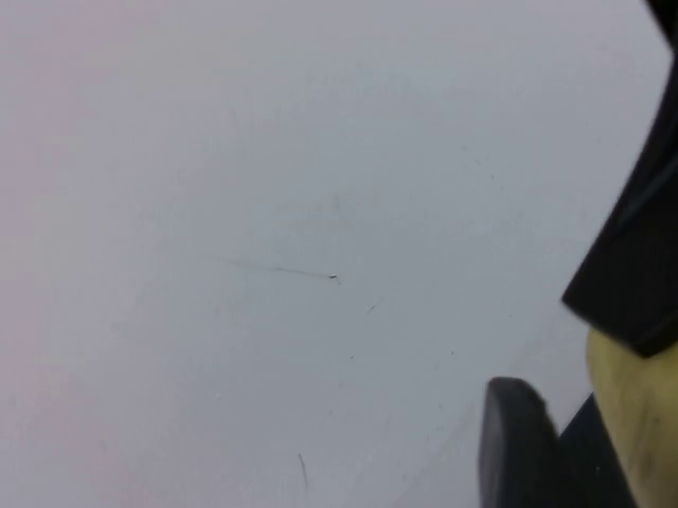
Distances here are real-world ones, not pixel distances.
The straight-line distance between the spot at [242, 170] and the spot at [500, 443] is 0.48 meters.
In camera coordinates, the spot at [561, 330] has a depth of 0.66 meters.
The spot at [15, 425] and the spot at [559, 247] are 0.51 meters apart.
